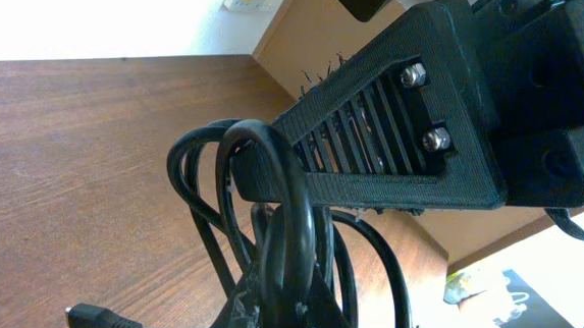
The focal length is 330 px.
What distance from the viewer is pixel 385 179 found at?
0.102 meters

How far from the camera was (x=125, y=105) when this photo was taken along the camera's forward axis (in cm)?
56.2

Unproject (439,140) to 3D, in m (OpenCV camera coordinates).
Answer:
(0.042, -0.007, 0.094)

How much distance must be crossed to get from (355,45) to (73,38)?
624mm

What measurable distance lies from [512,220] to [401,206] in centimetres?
85.6

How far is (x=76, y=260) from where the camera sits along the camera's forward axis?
14.20 inches

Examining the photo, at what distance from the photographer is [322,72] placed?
0.924 metres

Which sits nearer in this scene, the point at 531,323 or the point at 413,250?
the point at 413,250

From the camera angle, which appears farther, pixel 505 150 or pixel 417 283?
pixel 417 283

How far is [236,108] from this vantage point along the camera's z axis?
75.8 centimetres

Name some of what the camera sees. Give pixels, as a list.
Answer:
- cables (269, 184)
- loose plug (90, 322)

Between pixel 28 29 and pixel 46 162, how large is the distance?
0.701ft

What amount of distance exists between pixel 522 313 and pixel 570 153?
9.414 ft

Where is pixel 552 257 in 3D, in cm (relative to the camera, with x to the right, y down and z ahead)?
(174.1, 62.3, 220.2)

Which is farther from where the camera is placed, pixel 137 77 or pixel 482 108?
pixel 137 77

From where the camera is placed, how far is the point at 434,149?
0.096 m

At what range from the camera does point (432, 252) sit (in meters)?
0.843

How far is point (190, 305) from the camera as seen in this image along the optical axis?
400 millimetres
